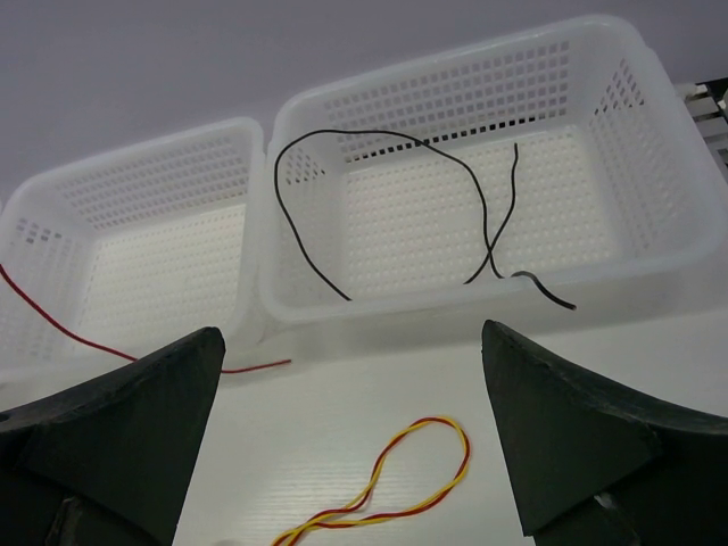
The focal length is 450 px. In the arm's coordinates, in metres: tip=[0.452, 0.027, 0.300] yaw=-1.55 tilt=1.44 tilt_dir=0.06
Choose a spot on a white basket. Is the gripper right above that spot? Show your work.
White basket: pixel (618, 207)
Spot straight below the gripper: (454, 465)
Gap right in the image ≈ 0.177 m
Gap up in the image ≈ 0.206 m
Image right, in the arm's axes = (cos(yaw), sin(yaw)) = (cos(-1.55), sin(-1.55)) = (0.021, -1.000)
Image up, in the arm's axes = (-sin(yaw), cos(yaw)) = (1.000, 0.021)
Move = gap right * image right + gap up * image up = 0.177 * (0.021, -1.000) + 0.206 * (1.000, 0.021) = (0.210, -0.173) m
Target = tip + move = (0.452, 0.027) + (0.210, -0.173) = (0.662, -0.146) m
Length of the move = sqrt(0.210^2 + (-0.173)^2) = 0.272 m
Lined up (within 0.02 m)? 0.272 >= 0.02, so no
